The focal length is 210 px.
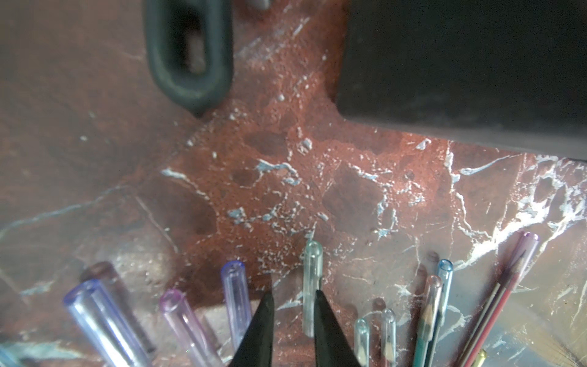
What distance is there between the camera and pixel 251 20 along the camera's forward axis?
0.231 ft

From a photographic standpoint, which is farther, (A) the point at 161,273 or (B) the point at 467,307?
(B) the point at 467,307

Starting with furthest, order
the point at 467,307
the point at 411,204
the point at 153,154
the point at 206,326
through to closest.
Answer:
the point at 467,307 > the point at 411,204 > the point at 206,326 > the point at 153,154

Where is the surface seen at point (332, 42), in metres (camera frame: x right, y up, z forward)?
(0.016, 0.052, 0.081)

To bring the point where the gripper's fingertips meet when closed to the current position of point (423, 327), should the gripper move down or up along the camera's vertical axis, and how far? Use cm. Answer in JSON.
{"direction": "down", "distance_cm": 4.5}

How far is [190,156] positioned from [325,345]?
0.07m

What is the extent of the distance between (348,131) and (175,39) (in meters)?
0.07

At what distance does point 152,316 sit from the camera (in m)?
0.09

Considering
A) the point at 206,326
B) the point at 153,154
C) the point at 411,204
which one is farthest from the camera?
the point at 411,204

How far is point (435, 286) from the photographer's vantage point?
0.14m

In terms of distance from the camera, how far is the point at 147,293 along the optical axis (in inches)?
3.24

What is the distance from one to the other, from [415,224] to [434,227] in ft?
0.06

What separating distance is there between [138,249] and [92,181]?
0.088 ft

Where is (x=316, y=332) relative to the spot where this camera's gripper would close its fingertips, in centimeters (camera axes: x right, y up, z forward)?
(0.9, -0.5, -1.3)

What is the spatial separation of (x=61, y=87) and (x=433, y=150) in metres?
0.15

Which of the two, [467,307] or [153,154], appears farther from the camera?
[467,307]

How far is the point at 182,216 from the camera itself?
0.08m

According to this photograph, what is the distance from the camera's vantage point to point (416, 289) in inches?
5.57

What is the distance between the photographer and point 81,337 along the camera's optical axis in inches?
3.08

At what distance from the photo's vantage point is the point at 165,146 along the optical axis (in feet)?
0.23

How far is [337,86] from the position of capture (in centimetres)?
8.6

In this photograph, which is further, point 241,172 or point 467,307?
point 467,307

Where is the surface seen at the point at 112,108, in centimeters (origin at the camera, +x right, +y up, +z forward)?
(-5.7, 2.2, 6.4)

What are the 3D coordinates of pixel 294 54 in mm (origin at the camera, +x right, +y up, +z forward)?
(1, 45, 78)

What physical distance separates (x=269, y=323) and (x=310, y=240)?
37 mm

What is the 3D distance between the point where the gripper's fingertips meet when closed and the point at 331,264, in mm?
27

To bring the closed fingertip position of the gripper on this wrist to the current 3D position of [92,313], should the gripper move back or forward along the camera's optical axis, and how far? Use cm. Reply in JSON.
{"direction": "back", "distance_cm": 2.3}
